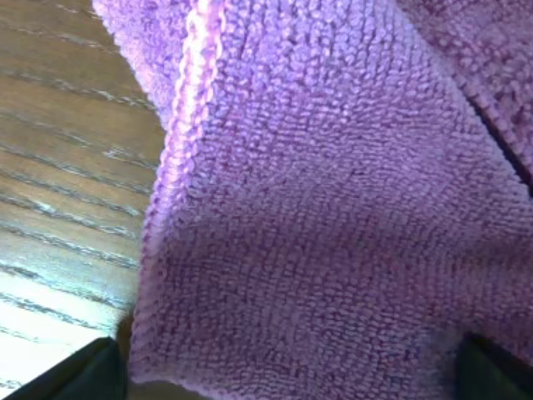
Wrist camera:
Q: gripper-frame offset to the purple cloth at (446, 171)? (in inches)
A: 1.3 in to the right, 1.6 in up, 0.5 in forward
